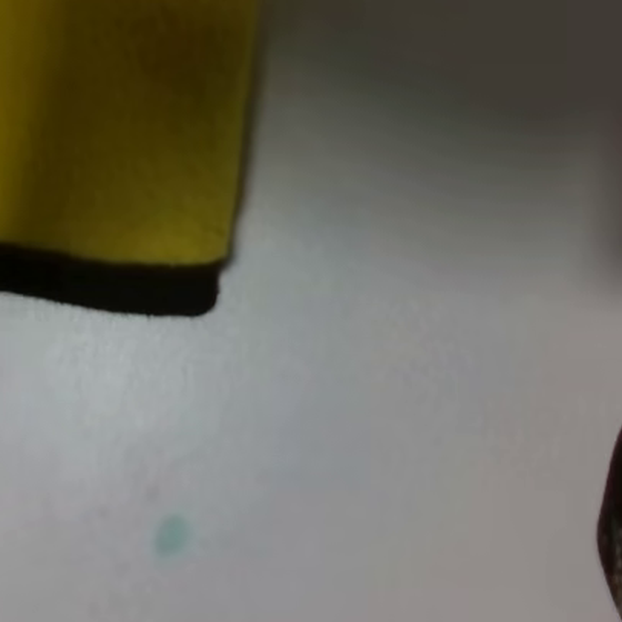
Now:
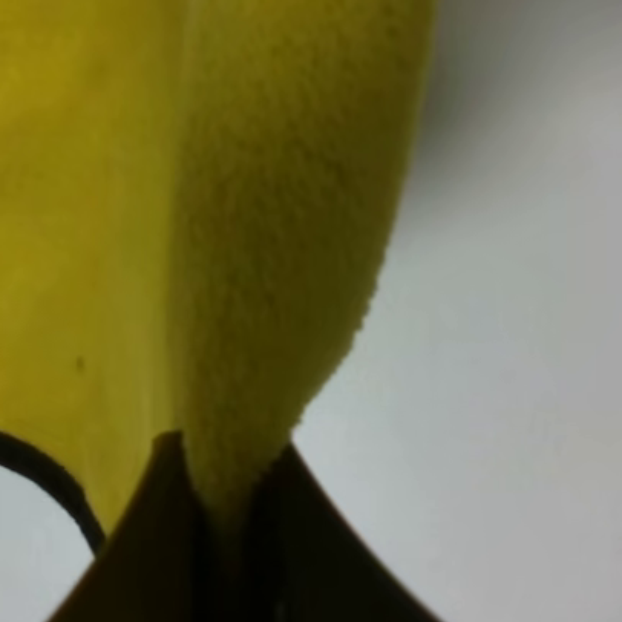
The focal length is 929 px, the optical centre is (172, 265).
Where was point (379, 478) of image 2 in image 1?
[443, 449]
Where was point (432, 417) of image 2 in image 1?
[549, 371]
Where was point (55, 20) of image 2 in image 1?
out of view
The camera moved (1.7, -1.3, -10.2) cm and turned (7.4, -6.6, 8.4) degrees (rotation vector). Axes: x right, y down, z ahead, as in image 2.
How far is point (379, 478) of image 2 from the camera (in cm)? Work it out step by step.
Match in image 1: (443, 449)
Lens distortion: small
Corrected for the turn = (443, 449) rotated by (-7.4, 6.6, -8.4) degrees = (610, 535)
Shift in x = 610 - 379 = 231 px
Pixels from centre = 610 - 172 = 438 px
Depth = (focal length × move right - pixels from centre × move ahead) / shift = (929 × 1.7 - 438 × (-10.2)) / 231 = (1579.3 - (-4467.6)) / 231 = 6046.9 / 231 = 26.2 cm
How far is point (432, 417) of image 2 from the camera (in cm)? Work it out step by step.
Match in image 1: (549, 371)
Lens distortion: small
Corrected for the turn = (549, 371) rotated by (-7.4, 6.6, -8.4) degrees = (711, 435)
Shift in x = 711 - 432 = 279 px
Pixels from centre = 711 - 172 = 539 px
Depth = (focal length × move right - pixels from centre × move ahead) / shift = (929 × 1.7 - 539 × (-10.2)) / 279 = (1579.3 - (-5497.8)) / 279 = 7077.1 / 279 = 25.4 cm
